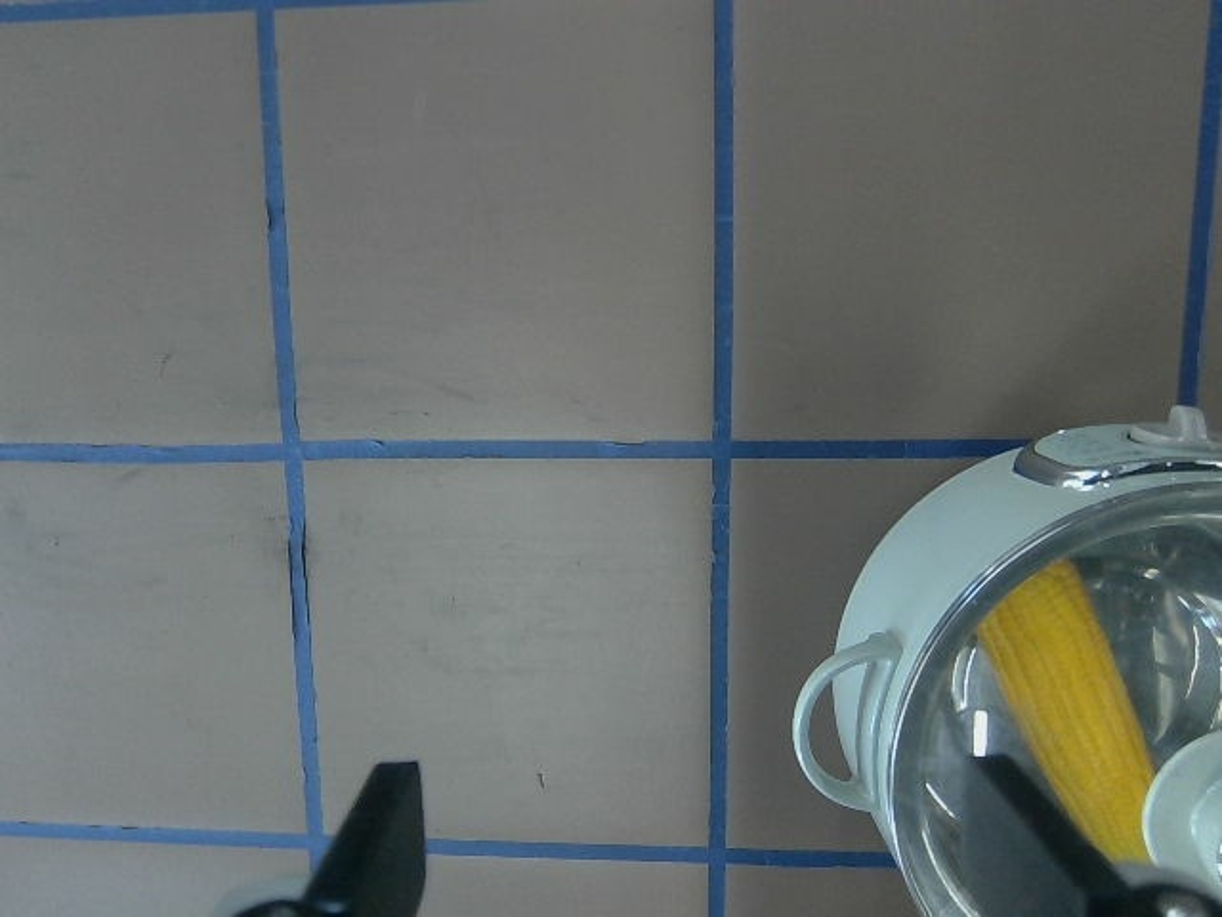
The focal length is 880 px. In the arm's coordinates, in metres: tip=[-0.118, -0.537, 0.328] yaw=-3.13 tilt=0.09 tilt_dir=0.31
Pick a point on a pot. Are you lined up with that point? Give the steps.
Pot: at (936, 572)
Going straight down, the gripper lands at: (687, 489)
Gap right in the picture ~ 0.104 m
Gap up in the picture ~ -0.017 m
Picture right, in the arm's axes = (cos(yaw), sin(yaw)) = (cos(-3.13), sin(-3.13)) = (-1.000, -0.012)
Picture up, in the arm's axes = (-sin(yaw), cos(yaw)) = (0.012, -1.000)
Move = gap right * picture right + gap up * picture up = 0.104 * (-1.000, -0.012) + (-0.017) * (0.012, -1.000) = (-0.104, 0.016) m
Goal = tip + move = (-0.118, -0.537) + (-0.104, 0.016) = (-0.222, -0.521) m
Length of the move = sqrt((-0.104)**2 + 0.016**2) = 0.105 m
Lined up (within 0.02 m)? 0.105 >= 0.02, so no
